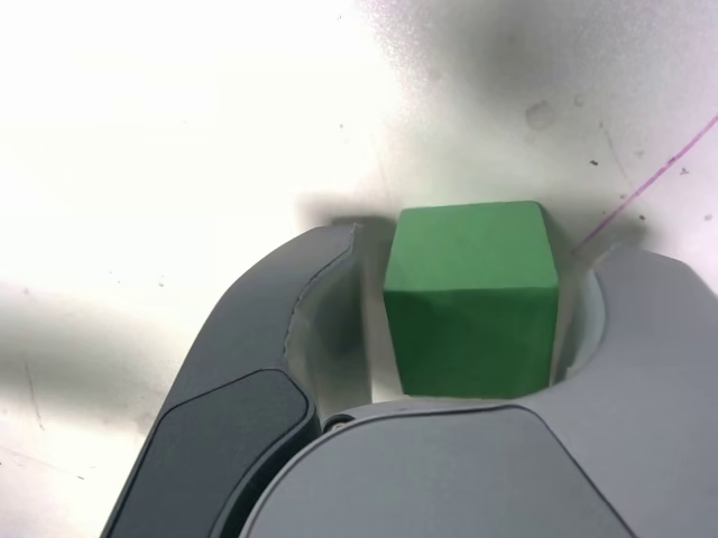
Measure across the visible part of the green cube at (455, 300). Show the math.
Actual size ≈ 4.0 cm
Opposite edges: (385, 300), (558, 300)
Size in pixels = 558 − 385 = 173 px
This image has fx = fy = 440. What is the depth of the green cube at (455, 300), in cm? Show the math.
Distance = focal length × actual size ÷ size in pixels = 440 × 4.0 ÷ 173 = 10.2 cm
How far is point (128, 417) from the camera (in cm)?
25.4
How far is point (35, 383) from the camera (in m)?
0.252
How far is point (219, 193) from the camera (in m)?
0.146
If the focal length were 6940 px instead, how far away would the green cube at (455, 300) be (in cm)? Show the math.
Distance = focal length × actual size ÷ size in pixels = 6940 × 4.0 ÷ 173 = 160.5 cm
